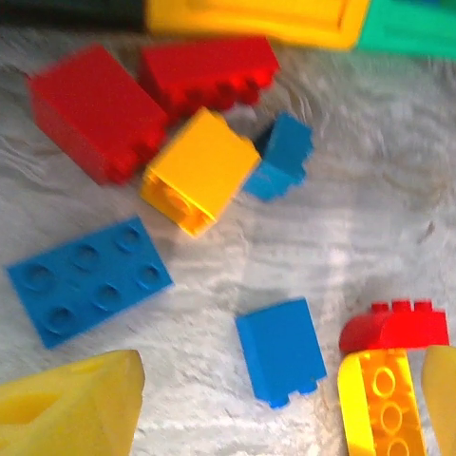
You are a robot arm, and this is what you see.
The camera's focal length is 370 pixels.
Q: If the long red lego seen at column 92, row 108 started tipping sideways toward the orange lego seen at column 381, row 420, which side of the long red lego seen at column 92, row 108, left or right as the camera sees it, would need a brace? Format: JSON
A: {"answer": "right"}
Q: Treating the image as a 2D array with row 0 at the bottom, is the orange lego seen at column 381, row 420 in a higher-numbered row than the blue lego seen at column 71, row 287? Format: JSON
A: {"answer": "no"}
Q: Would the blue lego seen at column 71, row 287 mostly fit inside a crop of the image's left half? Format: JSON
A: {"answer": "yes"}
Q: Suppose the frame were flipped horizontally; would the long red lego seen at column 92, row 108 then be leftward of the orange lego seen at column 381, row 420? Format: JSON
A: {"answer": "no"}
